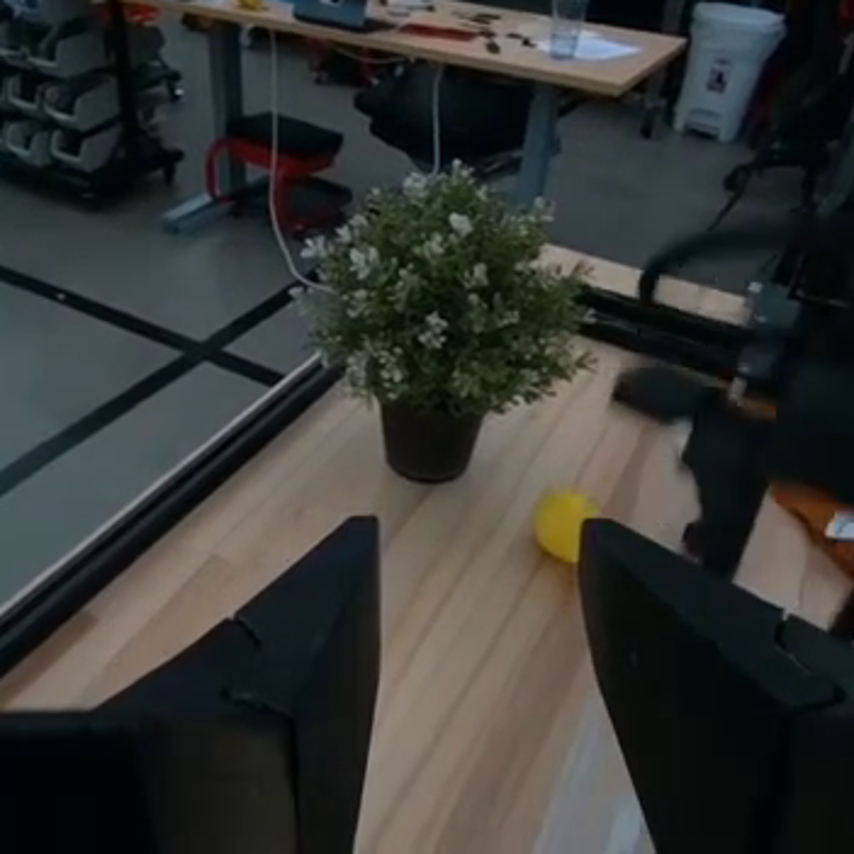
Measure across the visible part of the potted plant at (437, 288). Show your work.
Actual size ≈ 15.9 cm
Edge pixels: (377, 189), (510, 405)
Apparent size = √((510 - 377)² + (405 - 189)²) = 254 px
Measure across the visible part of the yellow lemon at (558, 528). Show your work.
Actual size ≈ 4.4 cm
Edge pixels: (550, 550), (574, 491)
Apparent size = √((574 - 550)² + (550 - 491)²) = 64 px
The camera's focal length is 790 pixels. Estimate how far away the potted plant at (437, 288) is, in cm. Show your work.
Depth = focal length · actual size / apparent size = 790 · 15.9 / 254 = 49.5 cm
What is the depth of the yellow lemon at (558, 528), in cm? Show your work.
Depth = focal length · actual size / apparent size = 790 · 4.4 / 64 = 54.3 cm
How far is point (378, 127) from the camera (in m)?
2.876
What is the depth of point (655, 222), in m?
3.441
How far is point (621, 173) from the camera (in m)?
3.911
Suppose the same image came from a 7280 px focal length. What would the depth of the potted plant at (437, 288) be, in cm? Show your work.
Depth = focal length · actual size / apparent size = 7280 · 15.9 / 254 = 455.7 cm
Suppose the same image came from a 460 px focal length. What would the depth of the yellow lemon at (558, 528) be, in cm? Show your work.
Depth = focal length · actual size / apparent size = 460 · 4.4 / 64 = 31.6 cm
